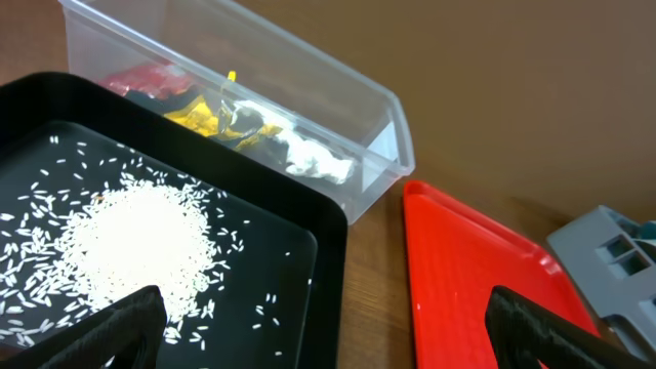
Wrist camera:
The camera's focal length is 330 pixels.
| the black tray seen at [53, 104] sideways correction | 8.6 inches to the left |
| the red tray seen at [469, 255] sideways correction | 7.3 inches to the right |
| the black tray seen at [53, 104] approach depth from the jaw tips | 7.6 inches |
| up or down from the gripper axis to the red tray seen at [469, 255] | down |
